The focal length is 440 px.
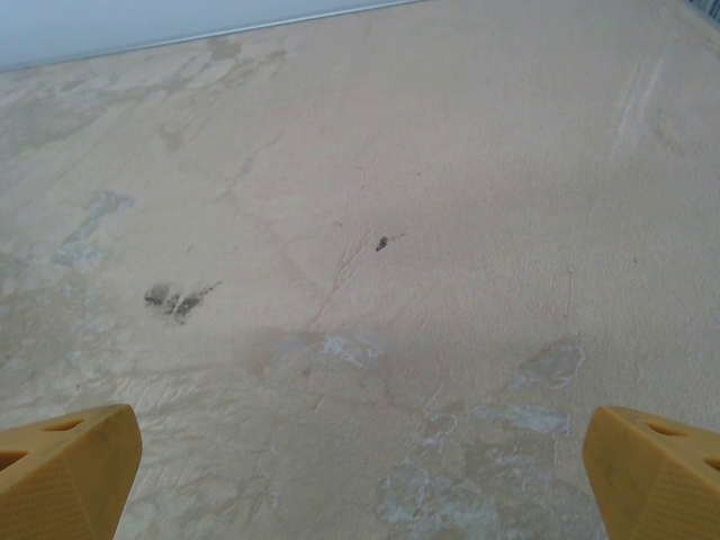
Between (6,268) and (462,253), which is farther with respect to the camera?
(6,268)

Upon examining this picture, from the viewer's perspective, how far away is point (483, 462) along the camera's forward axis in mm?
137

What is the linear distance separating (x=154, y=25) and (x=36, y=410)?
386mm

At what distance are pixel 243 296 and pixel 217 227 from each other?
0.156ft

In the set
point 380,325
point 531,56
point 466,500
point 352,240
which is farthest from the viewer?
point 531,56

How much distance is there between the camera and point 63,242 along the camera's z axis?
23.5cm

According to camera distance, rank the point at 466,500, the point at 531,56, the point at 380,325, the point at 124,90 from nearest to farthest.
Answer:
the point at 466,500, the point at 380,325, the point at 531,56, the point at 124,90

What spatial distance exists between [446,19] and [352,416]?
297mm

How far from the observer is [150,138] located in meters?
0.279

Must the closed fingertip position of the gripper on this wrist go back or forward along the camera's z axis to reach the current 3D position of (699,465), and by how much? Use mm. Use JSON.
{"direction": "back", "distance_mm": 25}

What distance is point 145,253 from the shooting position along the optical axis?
0.220m

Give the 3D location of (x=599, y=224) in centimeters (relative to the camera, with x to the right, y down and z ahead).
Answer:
(10.2, -1.9, 18.7)

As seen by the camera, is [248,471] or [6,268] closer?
[248,471]

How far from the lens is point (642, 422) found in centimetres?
8.2

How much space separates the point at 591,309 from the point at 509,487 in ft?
0.239

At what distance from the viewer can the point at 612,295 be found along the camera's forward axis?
166 mm

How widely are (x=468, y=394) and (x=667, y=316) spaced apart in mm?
78

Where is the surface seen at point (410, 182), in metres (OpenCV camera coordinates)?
(0.024, -0.043, 0.220)

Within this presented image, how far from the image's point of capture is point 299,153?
248mm

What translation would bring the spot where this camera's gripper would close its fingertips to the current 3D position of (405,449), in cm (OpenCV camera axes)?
(1.3, 2.4, 5.0)

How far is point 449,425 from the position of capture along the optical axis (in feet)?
0.479

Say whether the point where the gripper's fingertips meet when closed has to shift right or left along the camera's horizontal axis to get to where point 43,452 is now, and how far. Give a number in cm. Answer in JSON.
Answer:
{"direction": "left", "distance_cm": 5.3}

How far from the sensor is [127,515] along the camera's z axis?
0.482ft

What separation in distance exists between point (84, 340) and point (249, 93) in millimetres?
187

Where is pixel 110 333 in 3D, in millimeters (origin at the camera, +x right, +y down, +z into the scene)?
(-112, 29, 194)

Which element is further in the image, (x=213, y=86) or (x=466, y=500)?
(x=213, y=86)

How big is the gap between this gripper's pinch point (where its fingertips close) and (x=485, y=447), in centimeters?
6.4
